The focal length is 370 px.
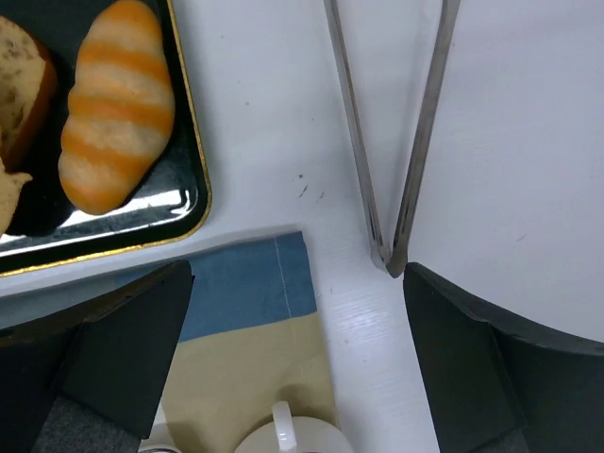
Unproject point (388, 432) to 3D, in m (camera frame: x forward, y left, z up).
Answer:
(0.321, -0.068, -0.182)

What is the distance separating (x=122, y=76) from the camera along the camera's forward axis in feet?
0.69

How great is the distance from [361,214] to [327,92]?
0.311ft

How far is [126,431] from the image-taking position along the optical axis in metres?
0.10

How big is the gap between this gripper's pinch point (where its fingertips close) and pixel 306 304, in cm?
13.7

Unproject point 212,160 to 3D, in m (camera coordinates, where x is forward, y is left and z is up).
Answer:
(0.263, 0.069, 0.045)

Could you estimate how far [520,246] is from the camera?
1.052 ft

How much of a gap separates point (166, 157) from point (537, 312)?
340mm

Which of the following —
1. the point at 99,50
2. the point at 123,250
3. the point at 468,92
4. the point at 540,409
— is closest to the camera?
the point at 540,409

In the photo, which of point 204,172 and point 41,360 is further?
point 204,172

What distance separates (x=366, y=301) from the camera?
0.984 feet

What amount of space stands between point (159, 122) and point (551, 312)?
1.188 feet

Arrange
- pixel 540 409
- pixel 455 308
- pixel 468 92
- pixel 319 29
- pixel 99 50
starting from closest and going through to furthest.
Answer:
pixel 540 409, pixel 455 308, pixel 99 50, pixel 319 29, pixel 468 92

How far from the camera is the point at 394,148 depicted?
0.941ft

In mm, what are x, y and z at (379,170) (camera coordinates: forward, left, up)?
(287, -54, 41)

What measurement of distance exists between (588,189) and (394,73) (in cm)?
20.8

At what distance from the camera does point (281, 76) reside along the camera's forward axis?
26.4cm

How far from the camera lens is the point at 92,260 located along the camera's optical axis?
25.1 centimetres

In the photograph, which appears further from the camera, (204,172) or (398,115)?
(398,115)

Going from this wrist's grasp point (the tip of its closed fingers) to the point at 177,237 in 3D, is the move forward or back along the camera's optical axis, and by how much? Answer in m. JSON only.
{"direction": "forward", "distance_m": 0.095}

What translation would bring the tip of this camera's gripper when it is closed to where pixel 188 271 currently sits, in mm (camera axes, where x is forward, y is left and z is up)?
(2, 44, 0)

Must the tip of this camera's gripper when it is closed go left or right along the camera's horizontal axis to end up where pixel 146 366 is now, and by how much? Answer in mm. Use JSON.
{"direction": "left", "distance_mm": 44}

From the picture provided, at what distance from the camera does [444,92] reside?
0.29m

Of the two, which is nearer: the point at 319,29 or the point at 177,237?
the point at 177,237

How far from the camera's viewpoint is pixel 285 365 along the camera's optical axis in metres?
0.29

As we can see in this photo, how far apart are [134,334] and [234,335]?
7.06 inches

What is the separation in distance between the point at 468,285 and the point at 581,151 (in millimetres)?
155
